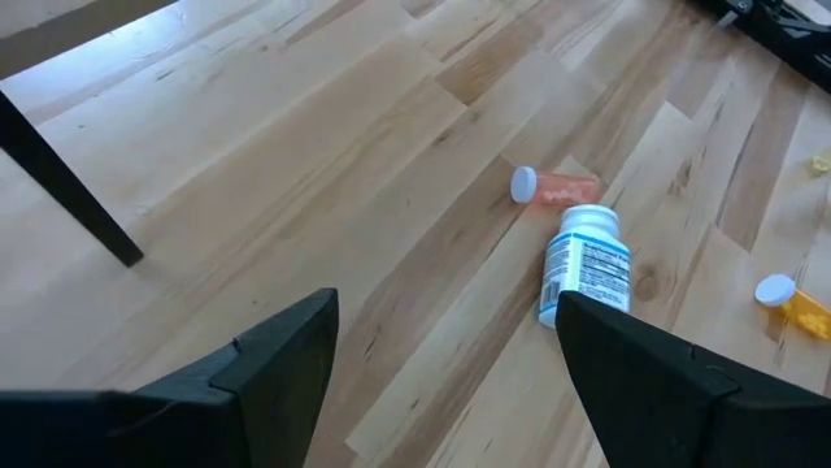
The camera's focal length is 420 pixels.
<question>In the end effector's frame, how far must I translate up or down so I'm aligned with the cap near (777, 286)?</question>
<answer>down by 93 millimeters</answer>
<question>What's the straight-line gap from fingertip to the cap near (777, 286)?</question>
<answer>about 350 millimeters</answer>
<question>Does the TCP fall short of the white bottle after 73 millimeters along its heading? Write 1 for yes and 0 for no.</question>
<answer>1</answer>
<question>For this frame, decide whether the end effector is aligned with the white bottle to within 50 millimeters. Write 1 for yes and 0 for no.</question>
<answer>0</answer>
